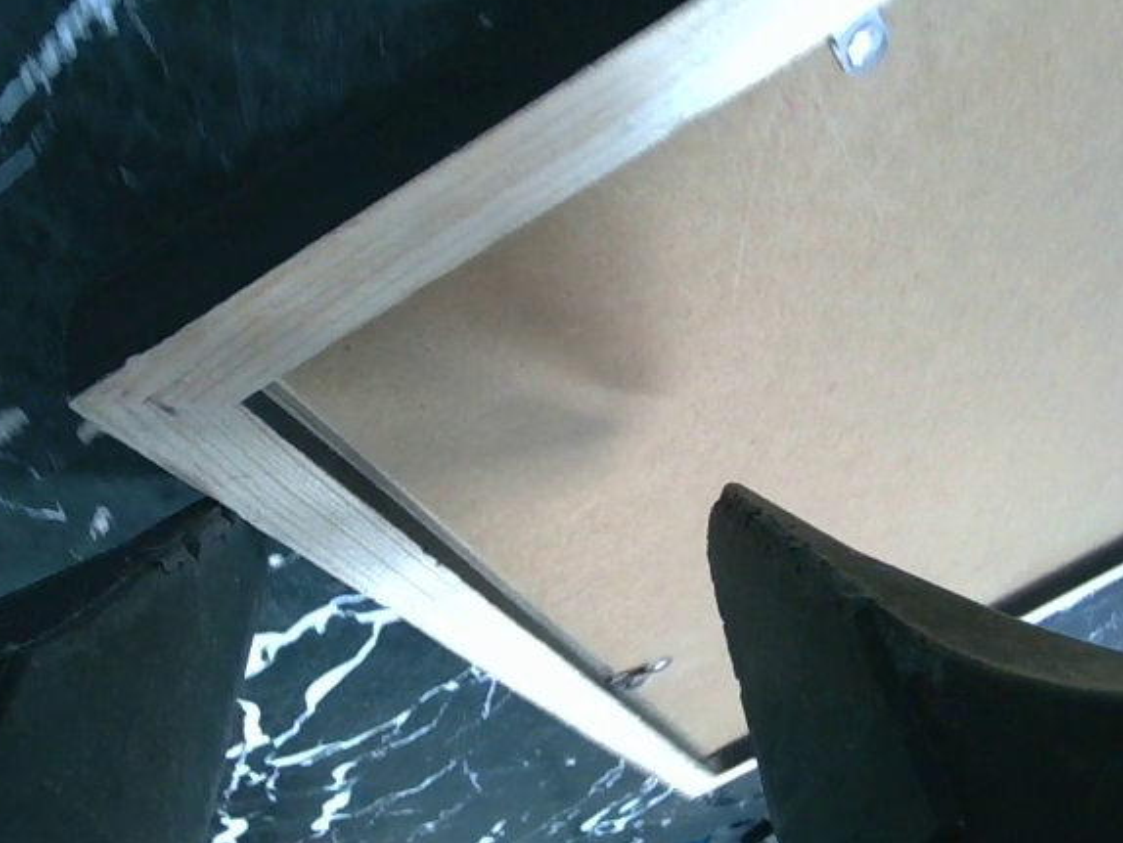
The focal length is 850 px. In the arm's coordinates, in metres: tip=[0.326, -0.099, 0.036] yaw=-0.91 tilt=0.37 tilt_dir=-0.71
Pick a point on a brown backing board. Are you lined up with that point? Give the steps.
Brown backing board: at (945, 304)
Where the gripper would land: (462, 444)
Gap right in the picture ≈ 0.108 m
Gap up in the picture ≈ 0.005 m
Picture right, in the arm's axes = (cos(yaw), sin(yaw)) = (cos(-0.91), sin(-0.91)) = (0.614, -0.790)
Picture up, in the arm's axes = (-sin(yaw), cos(yaw)) = (0.790, 0.614)
Move = gap right * picture right + gap up * picture up = 0.108 * (0.614, -0.790) + 0.005 * (0.790, 0.614) = (0.070, -0.082) m
Goal = tip + move = (0.326, -0.099) + (0.070, -0.082) = (0.396, -0.181) m
Distance to move = sqrt(0.070^2 + (-0.082)^2) = 0.108 m
Lined up (within 0.02 m)? 0.108 >= 0.02, so no
